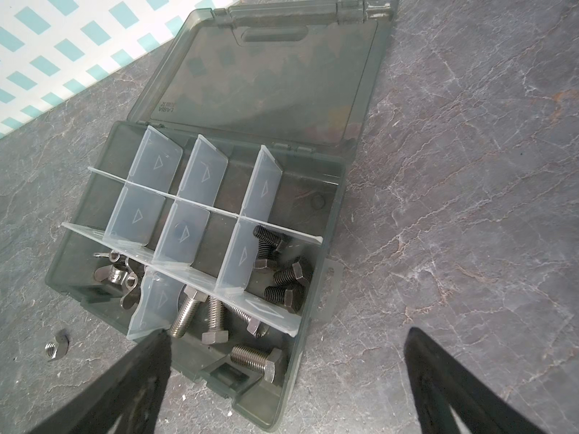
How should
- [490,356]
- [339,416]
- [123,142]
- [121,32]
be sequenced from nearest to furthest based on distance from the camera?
1. [490,356]
2. [339,416]
3. [123,142]
4. [121,32]

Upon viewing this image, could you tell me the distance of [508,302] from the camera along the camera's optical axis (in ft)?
0.614

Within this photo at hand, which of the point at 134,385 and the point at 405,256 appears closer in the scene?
the point at 134,385

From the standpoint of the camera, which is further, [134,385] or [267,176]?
[267,176]

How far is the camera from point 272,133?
0.282 m

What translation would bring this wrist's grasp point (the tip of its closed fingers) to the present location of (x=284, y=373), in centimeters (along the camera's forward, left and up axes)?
(11.5, 0.3, -7.7)

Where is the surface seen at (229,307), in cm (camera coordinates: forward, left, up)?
(23.8, 5.8, -8.2)

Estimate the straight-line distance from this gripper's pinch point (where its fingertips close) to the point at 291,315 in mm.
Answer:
122

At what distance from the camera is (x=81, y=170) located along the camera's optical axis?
37.9cm

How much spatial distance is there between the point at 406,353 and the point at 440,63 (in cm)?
26.7

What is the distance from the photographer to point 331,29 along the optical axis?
0.945ft

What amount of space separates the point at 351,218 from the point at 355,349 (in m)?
0.107

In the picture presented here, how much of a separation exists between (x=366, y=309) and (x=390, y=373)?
0.154 ft

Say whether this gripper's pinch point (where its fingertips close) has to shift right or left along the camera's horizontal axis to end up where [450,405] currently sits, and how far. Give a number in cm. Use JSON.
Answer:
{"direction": "right", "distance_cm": 4.7}

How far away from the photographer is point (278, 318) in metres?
0.194

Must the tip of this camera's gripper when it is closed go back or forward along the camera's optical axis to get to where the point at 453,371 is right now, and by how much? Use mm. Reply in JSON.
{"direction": "back", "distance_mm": 21}

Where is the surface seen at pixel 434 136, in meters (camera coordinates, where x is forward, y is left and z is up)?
(0.229, -0.137, 0.072)

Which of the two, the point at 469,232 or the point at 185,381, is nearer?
the point at 469,232

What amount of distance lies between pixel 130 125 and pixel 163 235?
168mm

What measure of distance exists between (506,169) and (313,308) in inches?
7.70

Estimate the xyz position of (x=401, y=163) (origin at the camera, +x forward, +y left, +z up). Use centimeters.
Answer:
(23.2, -10.7, 4.8)

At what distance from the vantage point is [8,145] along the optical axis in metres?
0.467

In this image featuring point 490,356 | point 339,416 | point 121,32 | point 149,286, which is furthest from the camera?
point 121,32

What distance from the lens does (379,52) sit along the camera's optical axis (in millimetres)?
247

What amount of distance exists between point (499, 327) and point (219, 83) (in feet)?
1.247

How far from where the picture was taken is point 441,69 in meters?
0.240

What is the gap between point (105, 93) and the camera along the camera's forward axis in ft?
1.333
